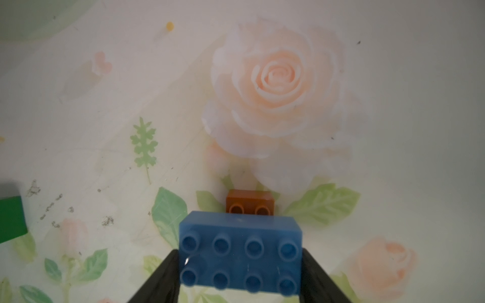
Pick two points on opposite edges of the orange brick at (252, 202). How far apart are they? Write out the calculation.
Physical size ≈ 3.3 cm
Edge pixels: (225, 201), (274, 203)
Size in pixels = √((274 − 225)² + (203 − 201)²) = 49 px
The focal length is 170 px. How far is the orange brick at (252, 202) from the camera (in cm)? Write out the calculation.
Depth = focal length × physical size / size in pixels = 170 × 3.3 / 49 = 11.4 cm
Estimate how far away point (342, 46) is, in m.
0.119
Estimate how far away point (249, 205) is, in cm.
11.4
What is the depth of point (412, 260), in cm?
12.6
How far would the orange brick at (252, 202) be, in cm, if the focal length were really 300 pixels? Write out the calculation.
Depth = focal length × physical size / size in pixels = 300 × 3.3 / 49 = 20.2 cm
